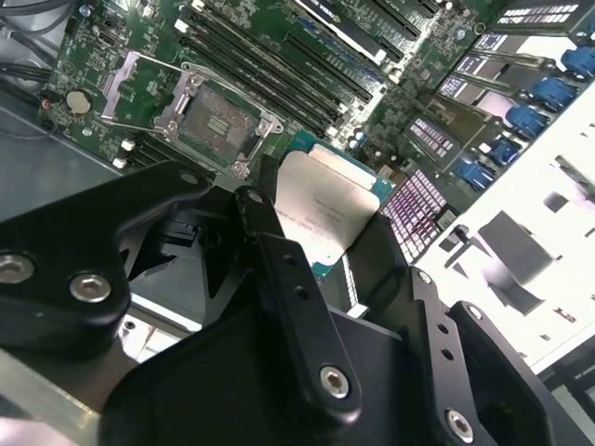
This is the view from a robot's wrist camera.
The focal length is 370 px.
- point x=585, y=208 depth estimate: 392mm.
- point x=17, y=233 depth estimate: 63mm.
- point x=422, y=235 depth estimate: 265mm.
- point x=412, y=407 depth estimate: 73mm.
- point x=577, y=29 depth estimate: 209mm.
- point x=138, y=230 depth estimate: 84mm.
